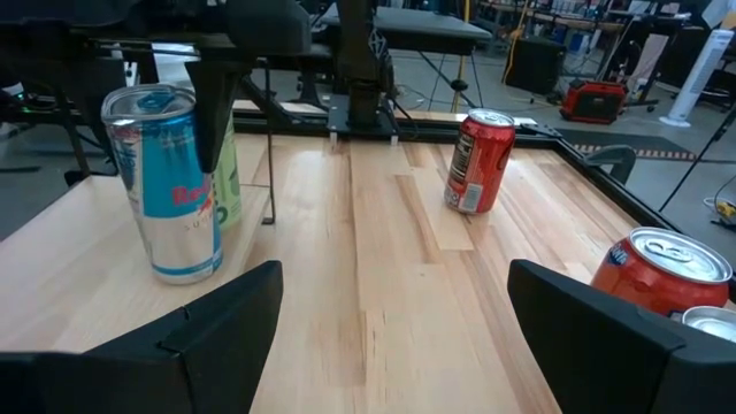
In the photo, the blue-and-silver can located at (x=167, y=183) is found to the left of the gripper.
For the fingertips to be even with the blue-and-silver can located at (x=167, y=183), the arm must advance 0.118 metres.
